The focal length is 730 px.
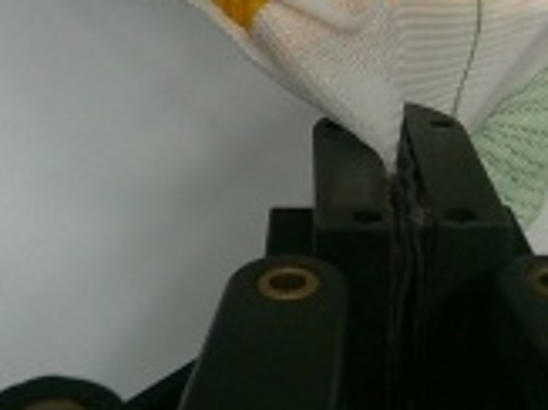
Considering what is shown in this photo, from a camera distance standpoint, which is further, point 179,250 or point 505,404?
point 179,250

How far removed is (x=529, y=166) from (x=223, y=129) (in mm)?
71

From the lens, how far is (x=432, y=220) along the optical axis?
0.273ft

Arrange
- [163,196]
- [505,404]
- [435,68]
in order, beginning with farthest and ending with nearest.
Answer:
[163,196] > [435,68] > [505,404]

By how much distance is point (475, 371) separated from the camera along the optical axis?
82 millimetres

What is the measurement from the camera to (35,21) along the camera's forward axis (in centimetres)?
18.9

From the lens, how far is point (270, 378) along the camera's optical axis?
0.063m

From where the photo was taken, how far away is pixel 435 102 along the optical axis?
14.8cm

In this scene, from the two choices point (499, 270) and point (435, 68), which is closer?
point (499, 270)

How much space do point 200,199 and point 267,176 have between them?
0.016 m

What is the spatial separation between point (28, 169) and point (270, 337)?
0.121 metres

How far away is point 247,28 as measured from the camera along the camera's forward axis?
4.83 inches

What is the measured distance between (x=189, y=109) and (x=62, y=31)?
41mm

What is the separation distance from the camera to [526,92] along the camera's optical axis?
0.162m

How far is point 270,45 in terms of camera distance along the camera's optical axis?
0.118m

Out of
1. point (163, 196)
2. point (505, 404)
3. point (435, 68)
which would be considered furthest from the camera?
point (163, 196)

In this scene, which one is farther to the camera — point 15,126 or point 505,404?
point 15,126

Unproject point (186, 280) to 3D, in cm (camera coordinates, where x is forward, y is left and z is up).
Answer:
(16.1, 1.9, -1.6)

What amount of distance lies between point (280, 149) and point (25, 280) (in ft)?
0.208

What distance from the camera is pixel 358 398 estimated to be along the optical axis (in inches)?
3.34

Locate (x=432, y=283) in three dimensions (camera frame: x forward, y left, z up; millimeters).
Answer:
(81, -18, -9)

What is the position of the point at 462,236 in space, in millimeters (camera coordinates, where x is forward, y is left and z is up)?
(81, -21, -3)

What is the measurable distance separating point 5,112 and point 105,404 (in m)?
0.132
